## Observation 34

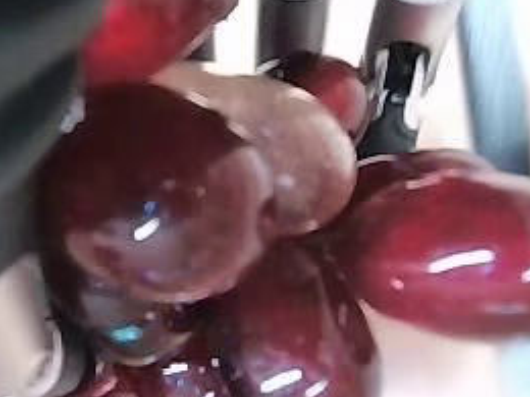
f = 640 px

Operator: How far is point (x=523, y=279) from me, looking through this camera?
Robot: 103mm
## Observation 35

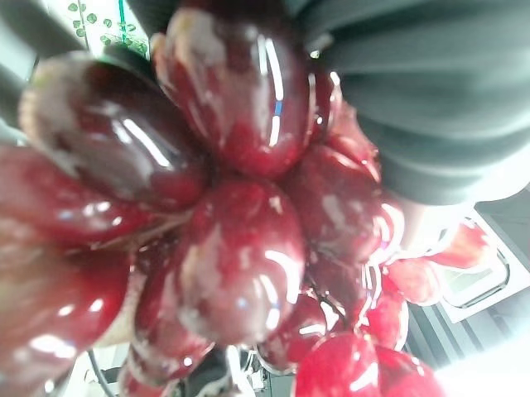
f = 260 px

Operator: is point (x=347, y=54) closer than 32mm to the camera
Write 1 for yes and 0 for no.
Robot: 0
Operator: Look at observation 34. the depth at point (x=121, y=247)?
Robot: 71mm
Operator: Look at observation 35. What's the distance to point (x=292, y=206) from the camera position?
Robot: 63mm
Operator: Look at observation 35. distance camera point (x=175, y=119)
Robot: 59mm
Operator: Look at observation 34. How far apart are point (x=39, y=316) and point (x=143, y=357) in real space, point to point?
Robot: 18mm
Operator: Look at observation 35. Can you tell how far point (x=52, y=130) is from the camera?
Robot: 53mm
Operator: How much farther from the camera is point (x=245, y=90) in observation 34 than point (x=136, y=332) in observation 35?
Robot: 29mm
